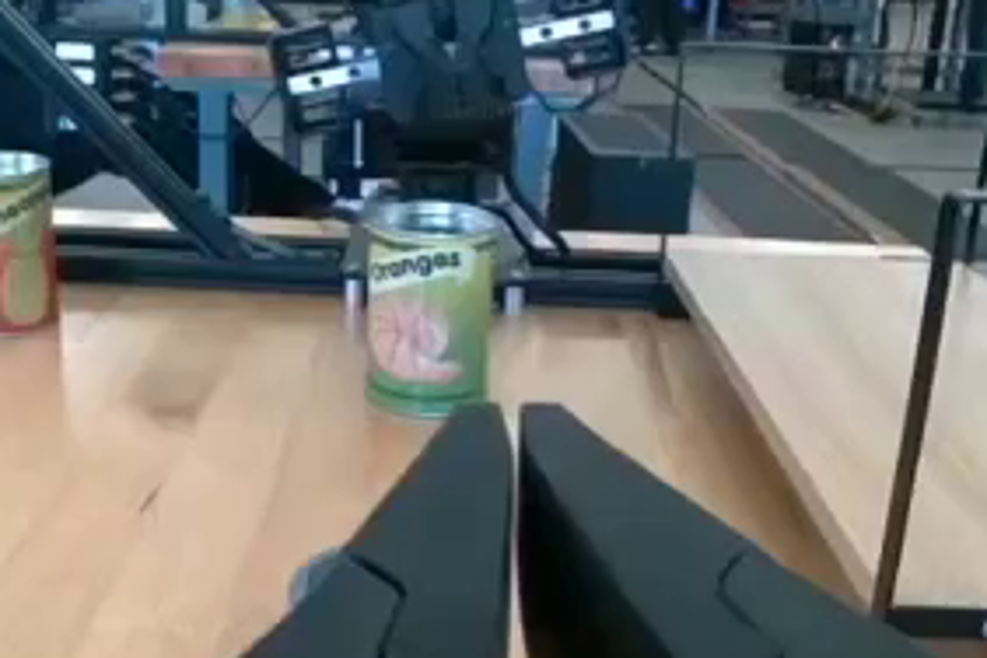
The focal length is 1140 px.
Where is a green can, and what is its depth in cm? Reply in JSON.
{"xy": [432, 239], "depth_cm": 57.5}
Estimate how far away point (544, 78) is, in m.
0.614
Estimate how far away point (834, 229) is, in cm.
412.8
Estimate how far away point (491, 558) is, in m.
0.073
